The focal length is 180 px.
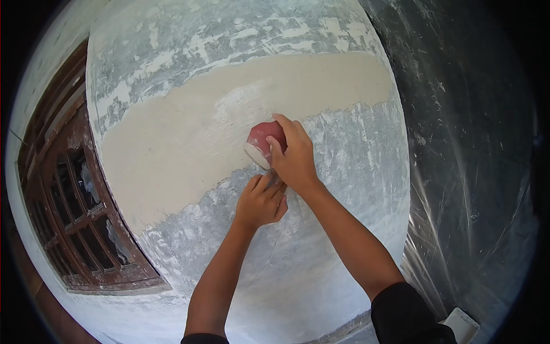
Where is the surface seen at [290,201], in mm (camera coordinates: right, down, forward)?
(39, 60, 421)

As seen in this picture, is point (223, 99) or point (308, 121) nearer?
point (223, 99)

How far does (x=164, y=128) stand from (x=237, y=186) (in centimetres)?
21.0

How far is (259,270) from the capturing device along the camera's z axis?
17.52 inches

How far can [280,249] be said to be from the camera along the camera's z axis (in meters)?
0.44

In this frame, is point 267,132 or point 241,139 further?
point 241,139

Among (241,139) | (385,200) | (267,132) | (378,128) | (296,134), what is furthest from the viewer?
(385,200)

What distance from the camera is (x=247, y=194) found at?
34.9cm

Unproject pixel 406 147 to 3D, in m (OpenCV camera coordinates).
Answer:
(0.451, -0.099, 0.471)

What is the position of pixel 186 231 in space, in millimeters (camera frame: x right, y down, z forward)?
(-215, 135, 375)

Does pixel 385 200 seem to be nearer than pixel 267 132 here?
No

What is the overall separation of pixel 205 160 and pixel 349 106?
0.37 meters

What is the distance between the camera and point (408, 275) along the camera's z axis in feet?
2.59

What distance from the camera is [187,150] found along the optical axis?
13.39 inches

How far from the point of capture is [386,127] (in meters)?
0.43

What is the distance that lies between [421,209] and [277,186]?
0.69 m

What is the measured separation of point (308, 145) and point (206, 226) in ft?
0.96

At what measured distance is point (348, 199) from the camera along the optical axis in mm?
456

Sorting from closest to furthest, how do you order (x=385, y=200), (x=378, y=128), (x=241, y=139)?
(x=241, y=139) < (x=378, y=128) < (x=385, y=200)

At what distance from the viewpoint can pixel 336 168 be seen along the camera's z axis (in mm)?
426

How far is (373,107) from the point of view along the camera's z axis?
412 mm

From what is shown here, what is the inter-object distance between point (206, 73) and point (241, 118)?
0.13m

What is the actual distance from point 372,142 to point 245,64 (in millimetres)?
386
